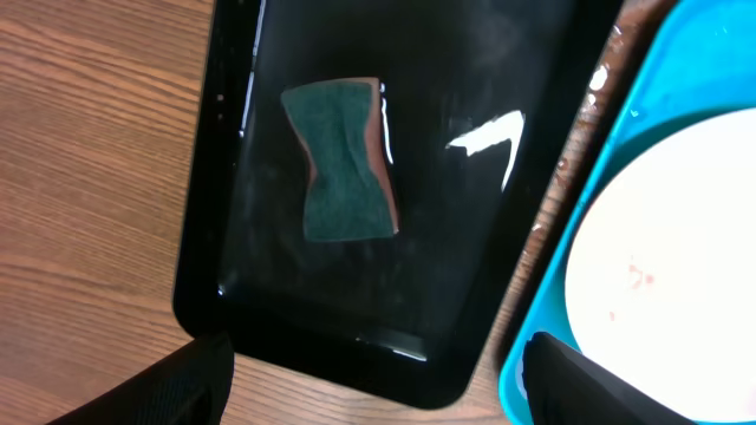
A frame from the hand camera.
Operator: Quick one: the sponge relative to the gripper fingertips, in m, axes x right, y down, z forward?
Robot: [-0.024, -0.090, 0.107]
